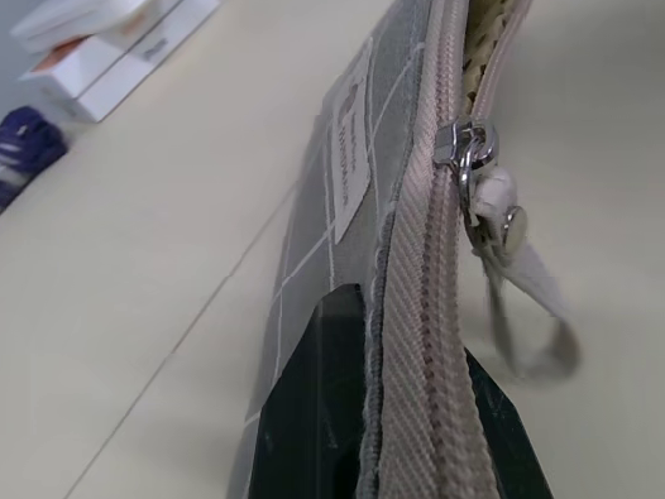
<question>Checking: how far is pixel 334,364 from my camera right now? Use centimetres. Number only.</question>
<answer>6.7</answer>
<question>Depth of pixel 118,407 from the viewer? Use centimetres. Number only.</question>
<answer>19.9</answer>
<question>What's the as-the-crow-flies distance from pixel 334,364 to pixel 38,38? Use centimetres. Number only.</question>
<answer>53.8</answer>
